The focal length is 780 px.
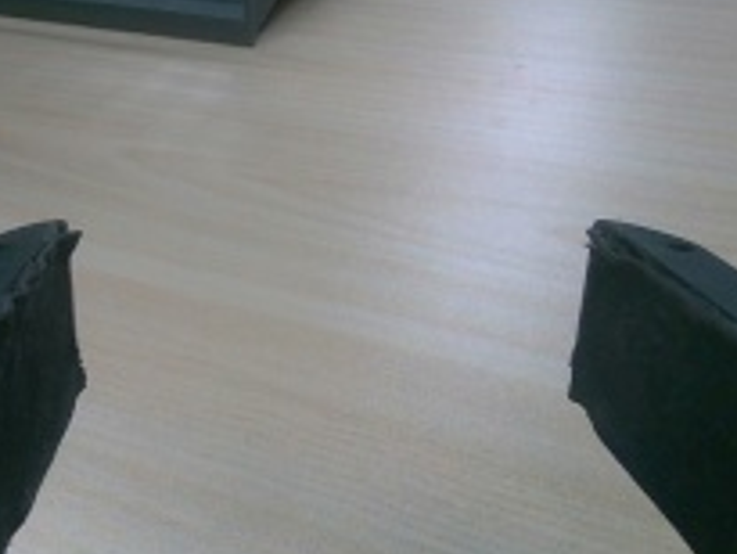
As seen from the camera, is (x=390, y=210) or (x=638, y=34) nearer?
(x=390, y=210)

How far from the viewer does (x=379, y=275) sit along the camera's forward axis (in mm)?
237

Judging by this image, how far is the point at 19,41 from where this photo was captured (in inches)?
15.06

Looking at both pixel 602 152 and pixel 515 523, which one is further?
pixel 602 152

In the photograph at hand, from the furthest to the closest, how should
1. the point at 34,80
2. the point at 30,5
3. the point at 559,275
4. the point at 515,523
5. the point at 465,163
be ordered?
the point at 30,5 → the point at 34,80 → the point at 465,163 → the point at 559,275 → the point at 515,523

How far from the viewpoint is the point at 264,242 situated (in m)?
0.247

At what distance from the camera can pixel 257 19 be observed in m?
0.373

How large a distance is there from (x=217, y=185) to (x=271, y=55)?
122 mm

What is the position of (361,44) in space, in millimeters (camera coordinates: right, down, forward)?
(-4, -114, 380)

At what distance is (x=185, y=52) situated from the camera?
37.1 cm

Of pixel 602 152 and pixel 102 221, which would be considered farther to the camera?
pixel 602 152

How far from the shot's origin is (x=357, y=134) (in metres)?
0.306

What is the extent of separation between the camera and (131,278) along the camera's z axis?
230 mm

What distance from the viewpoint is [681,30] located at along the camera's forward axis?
0.393 metres

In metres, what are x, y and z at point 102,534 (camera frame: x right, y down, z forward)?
(-0.057, 0.055, 0.164)

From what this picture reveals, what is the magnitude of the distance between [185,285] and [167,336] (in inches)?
0.90

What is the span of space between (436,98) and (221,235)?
0.128 m

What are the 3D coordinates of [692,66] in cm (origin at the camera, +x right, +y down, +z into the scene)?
(14.0, -9.3, 35.9)

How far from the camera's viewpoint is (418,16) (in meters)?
0.411

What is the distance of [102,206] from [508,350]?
14.2cm

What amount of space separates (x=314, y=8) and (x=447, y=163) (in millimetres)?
180

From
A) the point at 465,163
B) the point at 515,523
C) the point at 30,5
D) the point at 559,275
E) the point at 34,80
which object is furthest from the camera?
the point at 30,5

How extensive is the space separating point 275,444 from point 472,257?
9.2 cm
